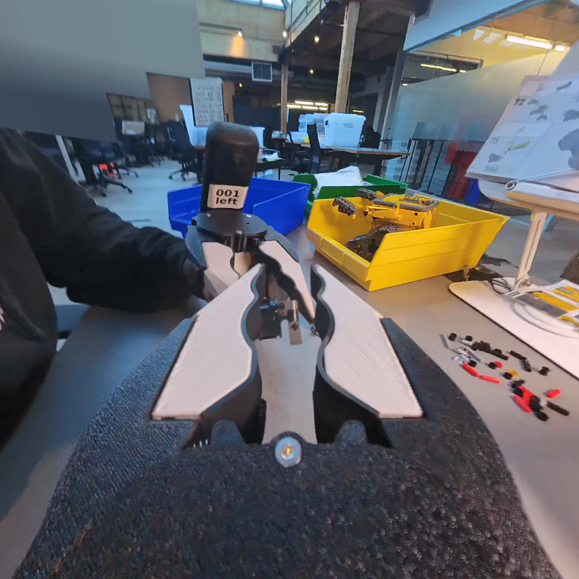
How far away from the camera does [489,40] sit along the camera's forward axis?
142.60 inches

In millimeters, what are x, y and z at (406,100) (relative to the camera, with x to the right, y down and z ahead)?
(2361, -3807, 5006)

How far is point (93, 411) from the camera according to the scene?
219 millimetres

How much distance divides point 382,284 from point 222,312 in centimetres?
35.5

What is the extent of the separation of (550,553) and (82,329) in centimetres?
45.7

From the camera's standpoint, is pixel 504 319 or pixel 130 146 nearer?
pixel 504 319

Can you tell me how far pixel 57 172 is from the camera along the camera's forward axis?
31.5 cm

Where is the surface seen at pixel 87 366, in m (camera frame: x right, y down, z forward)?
(-0.212, 0.081, 0.261)

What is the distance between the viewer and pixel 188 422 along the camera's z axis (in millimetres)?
61

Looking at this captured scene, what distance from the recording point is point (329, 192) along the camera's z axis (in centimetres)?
64.9

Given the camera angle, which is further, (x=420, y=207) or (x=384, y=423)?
(x=420, y=207)

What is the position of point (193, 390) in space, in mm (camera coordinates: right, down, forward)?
(-26, 28, 68)

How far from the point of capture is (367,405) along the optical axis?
0.064m

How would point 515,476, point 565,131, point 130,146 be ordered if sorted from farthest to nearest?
point 130,146, point 565,131, point 515,476

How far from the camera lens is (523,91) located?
34.6cm

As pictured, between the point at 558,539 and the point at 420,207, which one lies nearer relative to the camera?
the point at 558,539

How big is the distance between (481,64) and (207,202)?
18.687ft

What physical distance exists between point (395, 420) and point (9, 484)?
0.882ft

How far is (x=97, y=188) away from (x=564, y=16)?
6554mm

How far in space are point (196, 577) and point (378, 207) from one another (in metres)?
0.471

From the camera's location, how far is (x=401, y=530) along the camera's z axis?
41mm

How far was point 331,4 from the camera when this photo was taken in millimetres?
4588

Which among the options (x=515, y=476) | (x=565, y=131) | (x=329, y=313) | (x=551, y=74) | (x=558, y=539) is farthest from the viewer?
(x=551, y=74)
